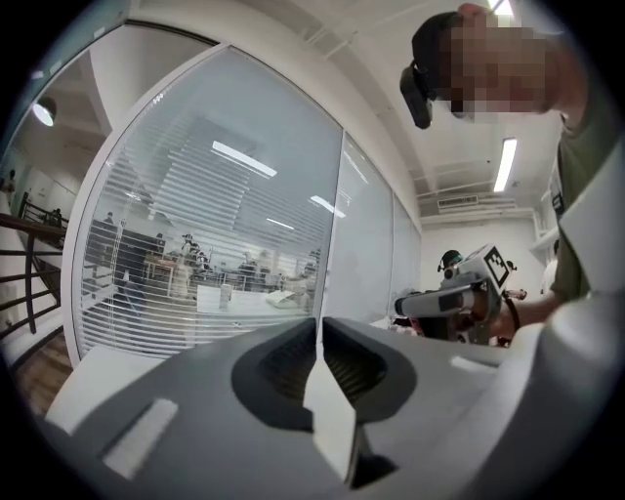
the blinds at (216, 226) distance to camera ... 48.7 cm
nearer the camera, the spot at (288, 131) or the spot at (375, 315) ... the spot at (288, 131)
distance camera to the spot at (181, 262) ... 39.9 cm
the spot at (440, 249) camera distance ... 258.9 cm
